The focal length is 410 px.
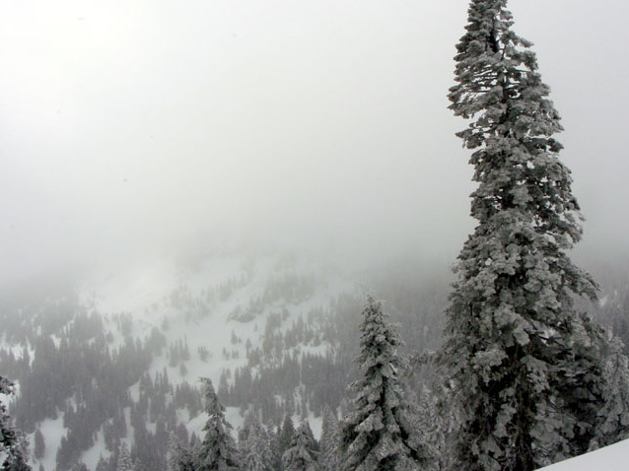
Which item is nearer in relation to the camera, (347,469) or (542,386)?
(542,386)

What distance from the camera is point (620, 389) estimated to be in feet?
68.0

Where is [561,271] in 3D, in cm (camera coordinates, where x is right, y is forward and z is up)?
(652, 1047, -95)

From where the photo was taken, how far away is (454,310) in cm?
1141

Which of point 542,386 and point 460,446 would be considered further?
point 460,446

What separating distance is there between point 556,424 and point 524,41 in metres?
9.90

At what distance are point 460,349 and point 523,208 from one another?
415 centimetres

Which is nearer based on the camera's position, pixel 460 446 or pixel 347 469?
pixel 460 446

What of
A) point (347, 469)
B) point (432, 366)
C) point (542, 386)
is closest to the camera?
point (542, 386)

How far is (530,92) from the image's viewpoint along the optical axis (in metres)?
10.2

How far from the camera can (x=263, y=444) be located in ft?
177

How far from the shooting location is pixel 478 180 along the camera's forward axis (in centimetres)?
1120

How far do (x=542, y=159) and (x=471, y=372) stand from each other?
19.0 ft

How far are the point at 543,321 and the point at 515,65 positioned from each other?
671cm

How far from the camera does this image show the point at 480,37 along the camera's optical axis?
35.6 feet

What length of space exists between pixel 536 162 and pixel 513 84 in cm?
250

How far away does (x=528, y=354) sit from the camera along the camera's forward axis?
10355mm

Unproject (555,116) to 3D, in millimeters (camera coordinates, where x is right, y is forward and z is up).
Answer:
(6493, 10650, 3199)

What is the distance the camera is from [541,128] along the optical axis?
9825 mm

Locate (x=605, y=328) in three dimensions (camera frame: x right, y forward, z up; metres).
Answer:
(8.05, 10.88, -2.58)

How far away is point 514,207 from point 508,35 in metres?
4.62

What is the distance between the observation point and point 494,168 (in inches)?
433

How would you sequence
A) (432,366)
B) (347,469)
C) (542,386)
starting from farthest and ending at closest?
1. (347,469)
2. (432,366)
3. (542,386)
